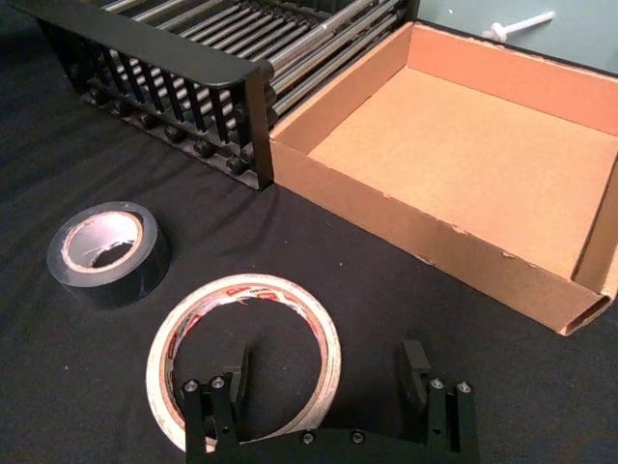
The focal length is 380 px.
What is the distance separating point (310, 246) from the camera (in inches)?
9.22

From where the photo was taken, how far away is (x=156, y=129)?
0.998 feet

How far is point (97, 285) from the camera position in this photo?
19.3cm

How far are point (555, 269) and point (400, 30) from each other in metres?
0.235

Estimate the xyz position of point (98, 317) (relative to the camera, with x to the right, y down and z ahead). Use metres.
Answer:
(-0.117, 0.044, 0.207)

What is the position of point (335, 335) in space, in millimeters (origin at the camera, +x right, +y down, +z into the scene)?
(12, 50, 194)

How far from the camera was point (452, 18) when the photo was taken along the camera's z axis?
0.420m

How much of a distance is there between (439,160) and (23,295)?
283 mm

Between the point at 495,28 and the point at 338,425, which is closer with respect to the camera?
the point at 338,425

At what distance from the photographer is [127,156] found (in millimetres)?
291

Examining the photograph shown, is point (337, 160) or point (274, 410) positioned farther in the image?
point (337, 160)

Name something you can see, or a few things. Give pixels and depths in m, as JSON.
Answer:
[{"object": "silver tape", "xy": [107, 252], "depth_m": 0.234}, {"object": "white tape", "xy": [329, 360], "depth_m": 0.187}]

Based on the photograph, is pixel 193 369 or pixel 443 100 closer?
pixel 193 369

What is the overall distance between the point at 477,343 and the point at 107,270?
195 millimetres

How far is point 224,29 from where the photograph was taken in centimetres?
39.6

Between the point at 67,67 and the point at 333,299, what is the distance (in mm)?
304

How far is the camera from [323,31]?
0.248 metres

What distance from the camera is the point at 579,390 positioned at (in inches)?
7.03
